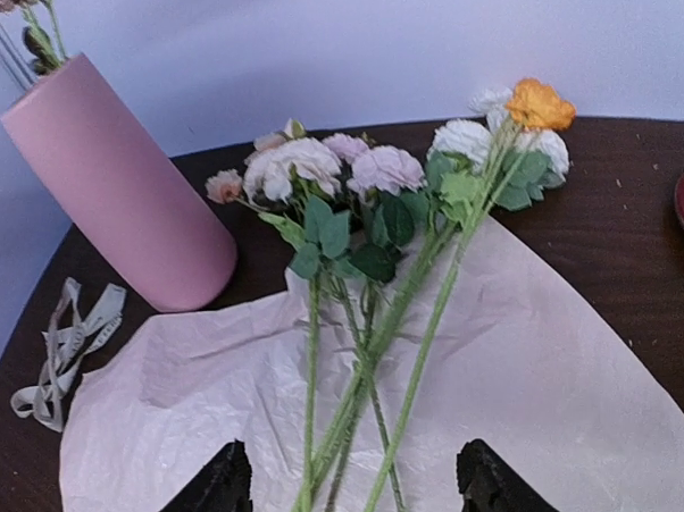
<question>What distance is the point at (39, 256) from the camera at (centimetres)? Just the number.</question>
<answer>60.8</answer>
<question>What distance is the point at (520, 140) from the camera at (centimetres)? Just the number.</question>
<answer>33.6</answer>
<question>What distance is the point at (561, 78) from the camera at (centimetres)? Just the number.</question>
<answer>39.7</answer>
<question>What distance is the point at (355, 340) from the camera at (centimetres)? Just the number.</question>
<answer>28.9</answer>
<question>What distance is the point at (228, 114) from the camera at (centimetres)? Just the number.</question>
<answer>56.3</answer>
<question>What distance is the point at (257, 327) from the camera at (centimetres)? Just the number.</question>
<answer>35.8</answer>
